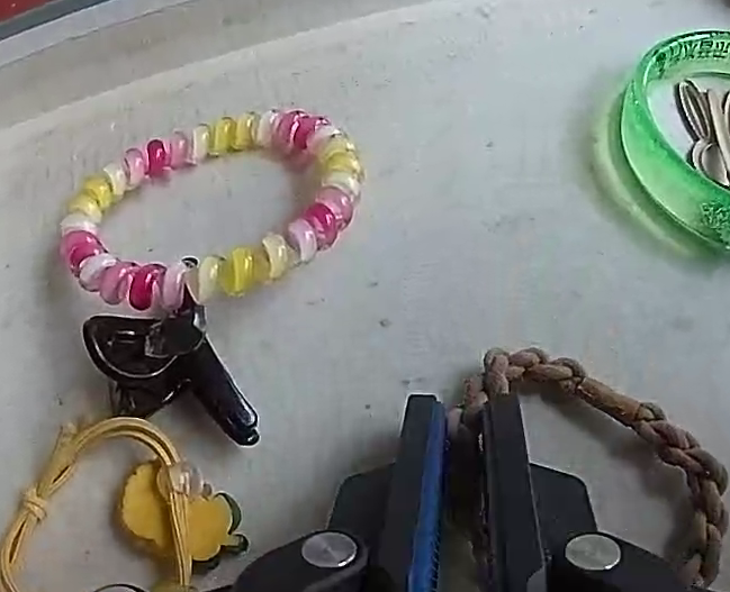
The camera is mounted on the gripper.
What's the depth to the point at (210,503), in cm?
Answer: 12.4 centimeters or so.
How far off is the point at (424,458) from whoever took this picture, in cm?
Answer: Estimated at 10.2 centimeters.
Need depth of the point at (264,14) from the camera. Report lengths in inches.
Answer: Its depth is about 7.6 inches.
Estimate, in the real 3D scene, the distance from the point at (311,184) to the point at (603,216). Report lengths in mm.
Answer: 71 millimeters
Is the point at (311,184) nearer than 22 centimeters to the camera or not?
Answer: yep
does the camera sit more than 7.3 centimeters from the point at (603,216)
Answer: yep
